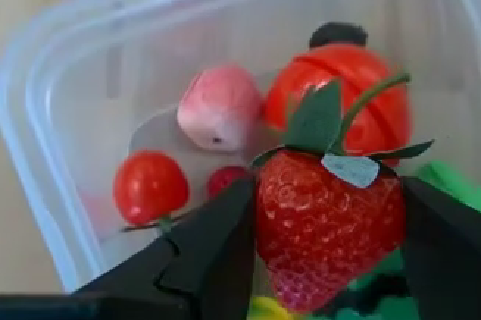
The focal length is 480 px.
Question: If both were identical tools, which would look larger to this wrist camera, the red toy strawberry at pixel (328, 201) or the red tomato at pixel (152, 190)?
Answer: The red toy strawberry

Question: Suppose the lens is sharp at the distance of the red toy strawberry at pixel (328, 201). Is the red tomato at pixel (152, 190) blurry from being behind the focus or in front of the focus?
Answer: Behind the focus

Question: In a left-to-right mirrored copy of this picture, which half holds the red toy strawberry at pixel (328, 201): left or right?
Answer: Left

Question: If the red toy strawberry at pixel (328, 201) and the red tomato at pixel (152, 190) were packed into a tray keeping their left-to-right order from the photo, which end would the red tomato at pixel (152, 190) go in, left or right?
Answer: Left

